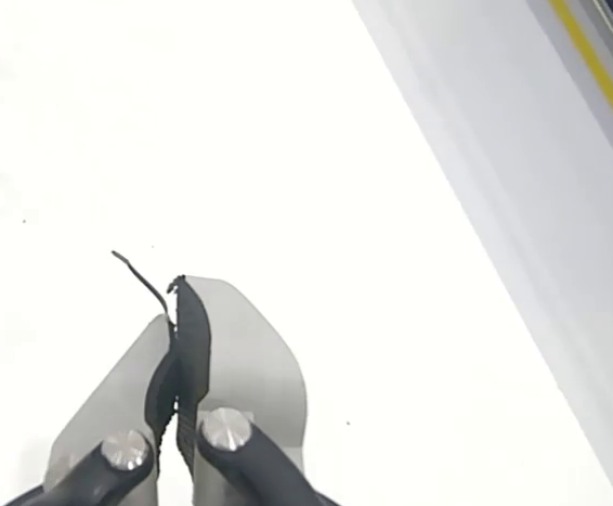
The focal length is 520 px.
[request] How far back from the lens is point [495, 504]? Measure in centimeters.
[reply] ~41.1 cm
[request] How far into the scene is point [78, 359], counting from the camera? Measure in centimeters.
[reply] ~28.1 cm
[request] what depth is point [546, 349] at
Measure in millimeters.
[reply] ~1526 mm
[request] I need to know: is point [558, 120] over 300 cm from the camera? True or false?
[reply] false
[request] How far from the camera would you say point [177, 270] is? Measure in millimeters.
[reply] ~343 mm
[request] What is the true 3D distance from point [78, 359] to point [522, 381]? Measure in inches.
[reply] ~15.0 in
